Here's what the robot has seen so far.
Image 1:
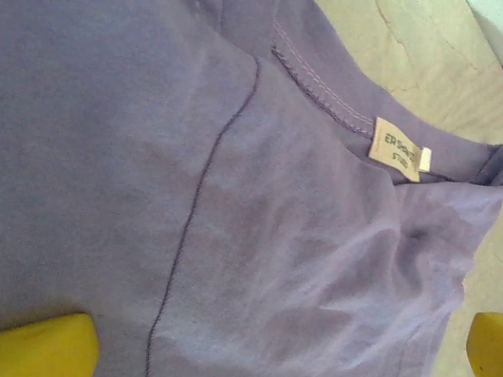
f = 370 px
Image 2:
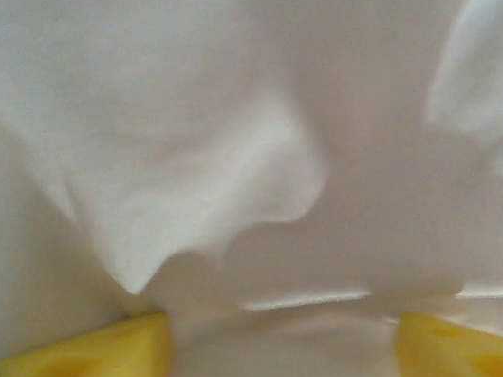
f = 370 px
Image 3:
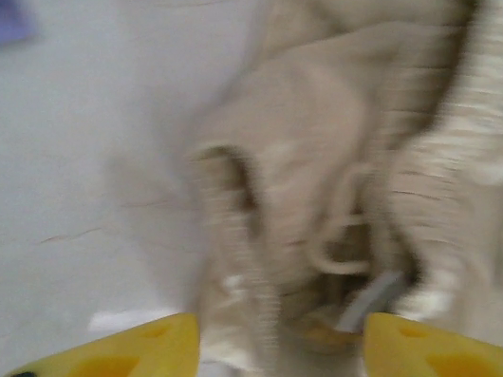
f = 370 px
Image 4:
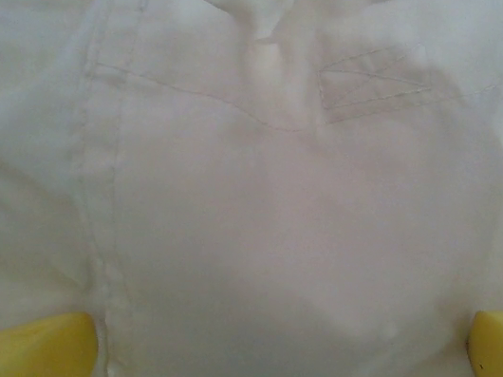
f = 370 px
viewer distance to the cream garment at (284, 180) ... 10 cm
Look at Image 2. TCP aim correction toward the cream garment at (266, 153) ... 0 cm to the left and 4 cm up
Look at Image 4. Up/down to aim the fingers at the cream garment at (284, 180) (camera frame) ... Up
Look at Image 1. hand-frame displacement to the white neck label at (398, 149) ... 5 cm to the right, 2 cm up and 8 cm forward
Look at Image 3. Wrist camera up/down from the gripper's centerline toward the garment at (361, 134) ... Up
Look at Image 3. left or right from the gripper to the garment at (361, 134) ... Right
